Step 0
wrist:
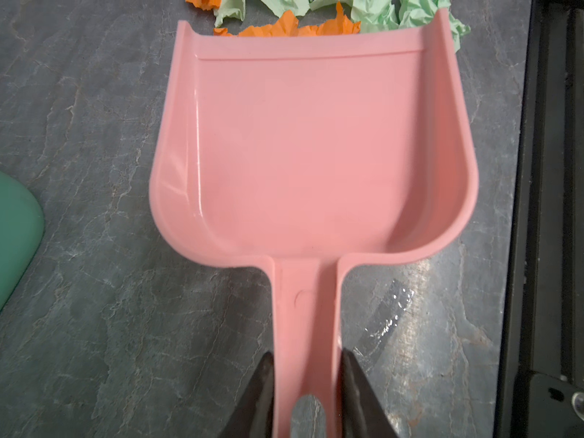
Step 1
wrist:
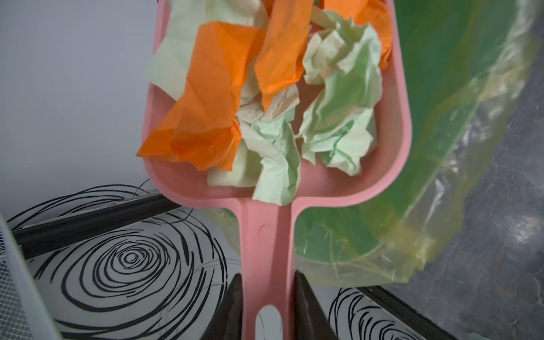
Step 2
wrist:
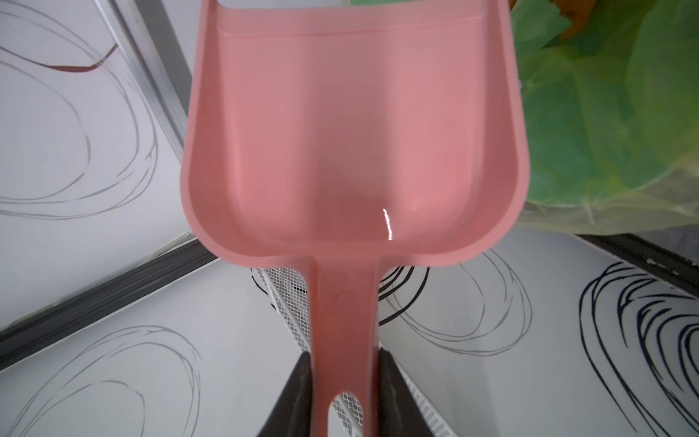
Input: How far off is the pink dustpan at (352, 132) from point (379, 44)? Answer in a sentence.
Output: The actual distance between point (379, 44) and the pink dustpan at (352, 132) is close to 1.8 inches.
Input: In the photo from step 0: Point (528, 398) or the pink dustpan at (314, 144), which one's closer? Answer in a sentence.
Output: Of the pink dustpan at (314, 144) and point (528, 398), nearest the camera position is the pink dustpan at (314, 144).
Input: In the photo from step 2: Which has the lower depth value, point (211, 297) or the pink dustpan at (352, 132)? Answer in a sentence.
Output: Comparing point (211, 297) and the pink dustpan at (352, 132), the smaller distance from the camera belongs to the pink dustpan at (352, 132).
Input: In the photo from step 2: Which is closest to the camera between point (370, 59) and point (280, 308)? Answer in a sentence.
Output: Point (370, 59) and point (280, 308) differ in depth, and the closer of them is point (370, 59).
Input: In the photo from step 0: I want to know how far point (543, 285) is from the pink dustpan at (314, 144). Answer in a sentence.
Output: From point (543, 285) to the pink dustpan at (314, 144) it is 8.6 inches.
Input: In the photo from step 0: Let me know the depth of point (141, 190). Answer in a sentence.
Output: From the lens, point (141, 190) is about 9.2 inches away.
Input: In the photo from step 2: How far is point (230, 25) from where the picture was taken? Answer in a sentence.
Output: The depth at point (230, 25) is 5.0 inches.
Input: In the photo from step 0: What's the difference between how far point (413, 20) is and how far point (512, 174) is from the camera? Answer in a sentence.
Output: The depth offset of point (413, 20) relative to point (512, 174) is 1.8 inches.
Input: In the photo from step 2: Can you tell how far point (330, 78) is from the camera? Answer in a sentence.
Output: The distance from the camera to point (330, 78) is 5.0 inches.
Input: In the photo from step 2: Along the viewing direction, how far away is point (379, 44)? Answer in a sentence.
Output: The z-distance from the camera to point (379, 44) is 5.0 inches.
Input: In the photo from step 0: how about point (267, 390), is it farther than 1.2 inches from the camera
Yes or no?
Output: yes
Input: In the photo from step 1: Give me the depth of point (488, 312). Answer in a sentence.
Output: By my estimate, point (488, 312) is 11.1 inches from the camera.
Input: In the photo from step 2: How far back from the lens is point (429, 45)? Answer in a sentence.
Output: Looking through the camera, point (429, 45) is about 4.9 inches away.
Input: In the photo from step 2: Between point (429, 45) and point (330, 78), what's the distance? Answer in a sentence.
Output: Between point (429, 45) and point (330, 78), the distance is 2.1 inches.
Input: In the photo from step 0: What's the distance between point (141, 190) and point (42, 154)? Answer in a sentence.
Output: Measured in 3D, the distance from point (141, 190) to point (42, 154) is 4.2 inches.
